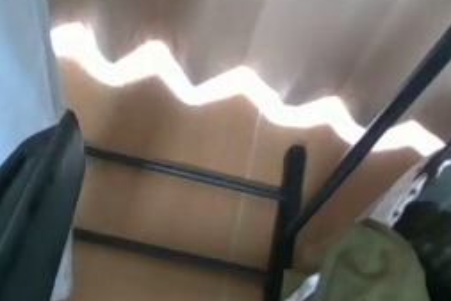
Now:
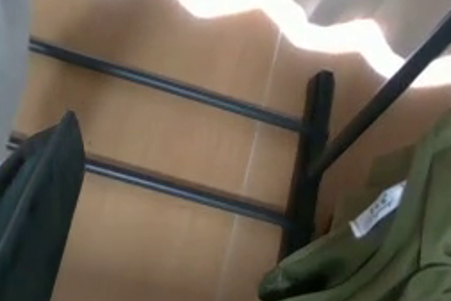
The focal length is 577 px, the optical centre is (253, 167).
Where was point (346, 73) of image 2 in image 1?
[317, 144]
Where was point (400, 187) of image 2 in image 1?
[317, 276]
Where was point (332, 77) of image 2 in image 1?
[304, 149]
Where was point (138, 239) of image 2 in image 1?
[147, 296]
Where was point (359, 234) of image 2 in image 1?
out of view
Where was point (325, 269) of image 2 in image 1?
out of view
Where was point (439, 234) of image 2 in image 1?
out of view
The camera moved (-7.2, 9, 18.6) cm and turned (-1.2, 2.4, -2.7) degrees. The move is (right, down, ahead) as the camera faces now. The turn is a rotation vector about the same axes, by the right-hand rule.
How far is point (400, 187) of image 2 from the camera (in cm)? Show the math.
In image 1: (317, 276)
Lens distortion: small
With the camera's turn undone = (317, 276) rotated by (1.2, -2.4, 2.7) degrees = (288, 265)
Disparity in x = 288 - 400 = -112 px
Pixels from centre = 288 - 253 = 35 px
Depth = (focal length * move right - pixels from centre * move ahead) / disparity = (577 * (-7.2) - 35 * 18.6) / (-112) = (-4154.4 - 651) / (-112) = -4805.4 / (-112) = 42.9 cm
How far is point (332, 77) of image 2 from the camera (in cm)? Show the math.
In image 1: (304, 149)
Lens distortion: small
With the camera's turn undone = (304, 149) rotated by (1.2, -2.4, 2.7) degrees = (281, 139)
Disparity in y = 139 - 77 = 62 px
Pixels from centre = 139 - 167 = -28 px
Depth = (focal length * move down - pixels from centre * move ahead) / disparity = (577 * 9 - (-28) * 18.6) / 62 = (5193 - (-520.8)) / 62 = 5713.8 / 62 = 92.2 cm
